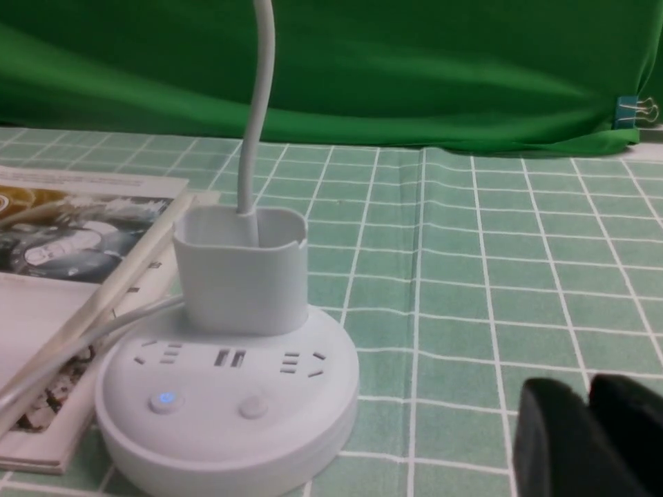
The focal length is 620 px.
Roughly how much farther back than point <100, 420> is point <472, 64>? Answer in a sentence.
=> The front-to-back separation from point <100, 420> back to point <472, 64> is 0.341 m.
How far does point <34, 317> sit from point <277, 322>? Answer in a sentence.
=> The 3D distance between point <277, 322> and point <34, 317> comes to 0.135 m.
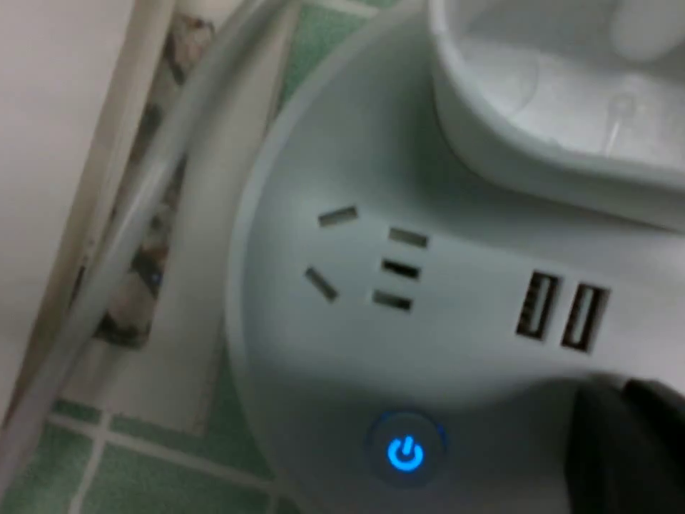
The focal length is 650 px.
How far does point <376, 485> sit from point <497, 121>? Answer in a sentence.
=> The 3D distance between point <497, 121> and point <376, 485> comes to 0.088 m.
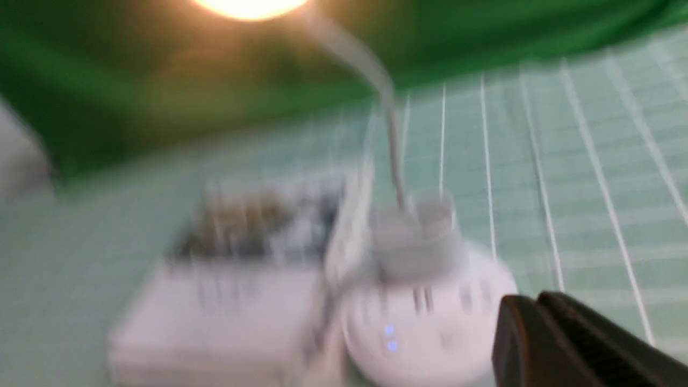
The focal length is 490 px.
How far does point <229, 187> sit from point <215, 101>? Answer in a sentence.
=> The 3D distance between point <215, 101> and point <229, 187> comes to 0.191 m.
